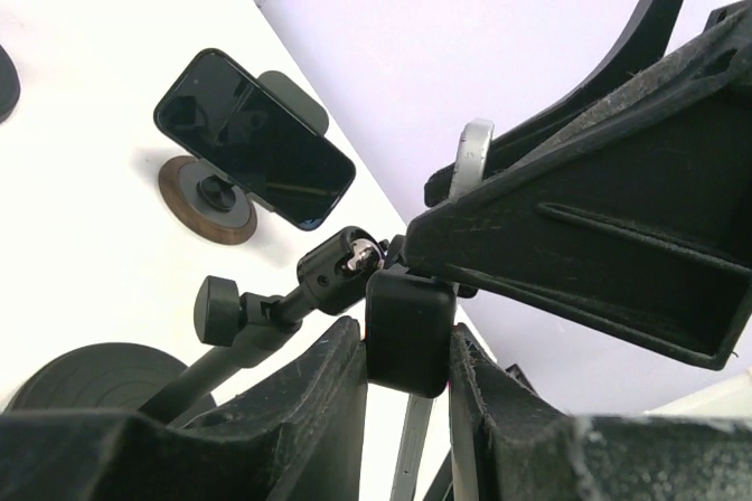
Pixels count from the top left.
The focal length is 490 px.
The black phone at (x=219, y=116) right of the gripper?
No.

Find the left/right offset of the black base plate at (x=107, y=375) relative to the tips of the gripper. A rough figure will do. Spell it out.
Seventeen centimetres to the left.

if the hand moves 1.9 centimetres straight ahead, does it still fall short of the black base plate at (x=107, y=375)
Yes.

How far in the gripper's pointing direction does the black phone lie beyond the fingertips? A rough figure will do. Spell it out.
Twenty-four centimetres.

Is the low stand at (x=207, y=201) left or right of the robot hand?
Left.

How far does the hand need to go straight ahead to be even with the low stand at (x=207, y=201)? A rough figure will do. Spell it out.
Twenty-three centimetres.

